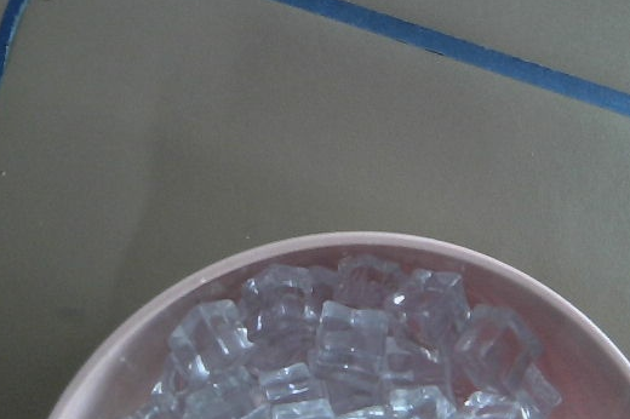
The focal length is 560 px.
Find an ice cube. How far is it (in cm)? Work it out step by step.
Pixel: (497, 348)
Edge pixels: (477, 387), (516, 314)
Size in the image = √((516 - 477)² + (387 - 314)²) = 83 px
Physical size ≈ 3.0 cm
Distance from the camera = focal length · physical size / size in the image = 560 · 3.0 / 83 = 20.2 cm
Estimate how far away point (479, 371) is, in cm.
20.2
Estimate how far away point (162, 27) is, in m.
0.262
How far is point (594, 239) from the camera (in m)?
0.264
